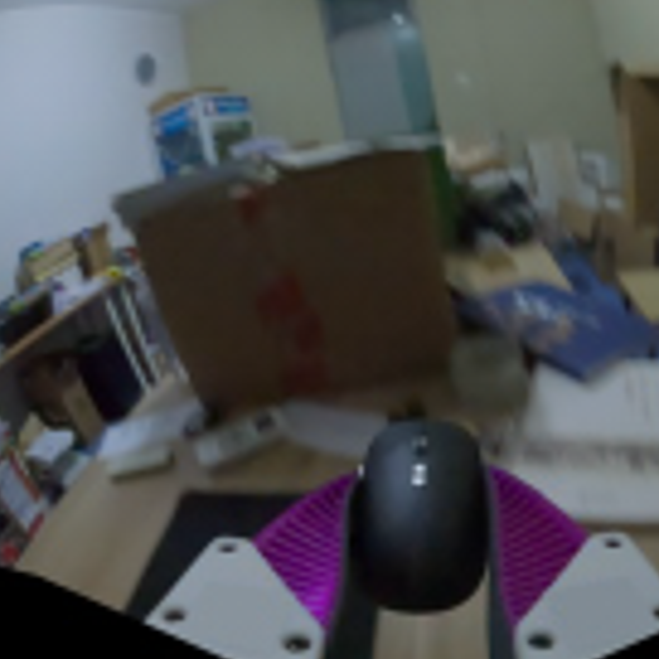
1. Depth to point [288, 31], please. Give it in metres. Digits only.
3.22
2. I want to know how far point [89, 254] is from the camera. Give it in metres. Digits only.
2.44
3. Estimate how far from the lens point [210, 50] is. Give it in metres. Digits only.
3.51
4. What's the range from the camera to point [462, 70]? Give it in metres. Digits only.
2.93
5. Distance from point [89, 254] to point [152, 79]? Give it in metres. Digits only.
1.98
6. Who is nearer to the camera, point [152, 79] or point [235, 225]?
point [235, 225]
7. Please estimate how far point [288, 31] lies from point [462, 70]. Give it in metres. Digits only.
1.67
